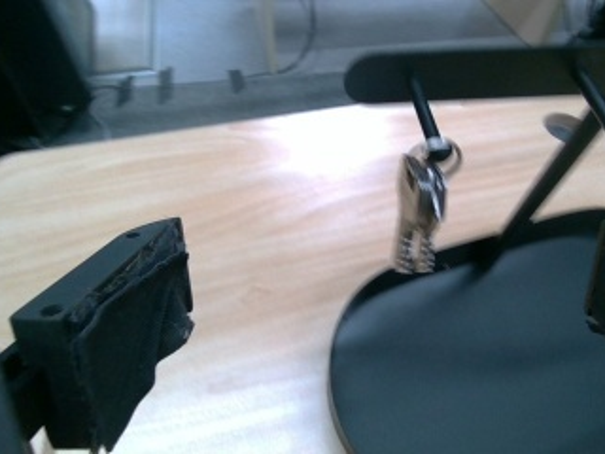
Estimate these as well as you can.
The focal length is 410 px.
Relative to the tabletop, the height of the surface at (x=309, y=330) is 0 centimetres.
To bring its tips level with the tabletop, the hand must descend 18 centimetres.
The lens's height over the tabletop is 27 centimetres.
